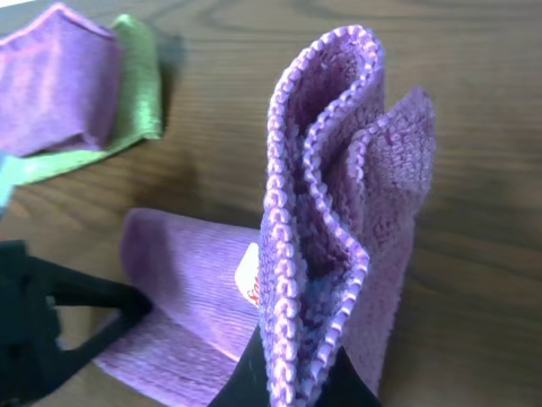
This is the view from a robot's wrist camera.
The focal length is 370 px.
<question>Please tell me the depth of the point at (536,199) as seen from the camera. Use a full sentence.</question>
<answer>Relative to the camera, the point at (536,199) sits at a depth of 0.187 m.</answer>
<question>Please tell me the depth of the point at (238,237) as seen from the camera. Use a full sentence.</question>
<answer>Relative to the camera, the point at (238,237) sits at a depth of 0.229 m.</answer>
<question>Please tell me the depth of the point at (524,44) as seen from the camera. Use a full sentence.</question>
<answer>Relative to the camera, the point at (524,44) sits at a depth of 0.231 m.</answer>
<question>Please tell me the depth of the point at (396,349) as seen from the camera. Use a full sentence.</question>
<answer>Relative to the camera, the point at (396,349) sits at a depth of 0.181 m.</answer>
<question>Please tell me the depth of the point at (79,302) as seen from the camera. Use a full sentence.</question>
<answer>Relative to the camera, the point at (79,302) sits at a depth of 0.211 m.</answer>
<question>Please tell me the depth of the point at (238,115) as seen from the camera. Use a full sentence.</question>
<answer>Relative to the camera, the point at (238,115) sits at a depth of 0.300 m.</answer>
